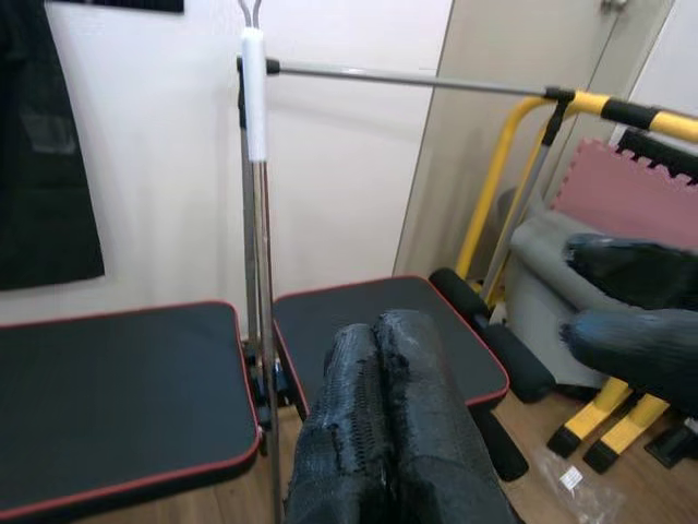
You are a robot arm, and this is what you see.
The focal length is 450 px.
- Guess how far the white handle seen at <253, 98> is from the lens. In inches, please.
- 19.4 inches.
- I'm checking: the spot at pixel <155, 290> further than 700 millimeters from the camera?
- Yes.
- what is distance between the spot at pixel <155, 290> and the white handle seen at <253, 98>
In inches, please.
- 22.5 inches.
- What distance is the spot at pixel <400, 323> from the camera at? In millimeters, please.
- 90 millimeters.
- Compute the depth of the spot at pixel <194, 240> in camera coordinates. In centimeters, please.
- 89.1 centimeters.
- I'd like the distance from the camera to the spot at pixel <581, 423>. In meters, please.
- 0.996 meters.
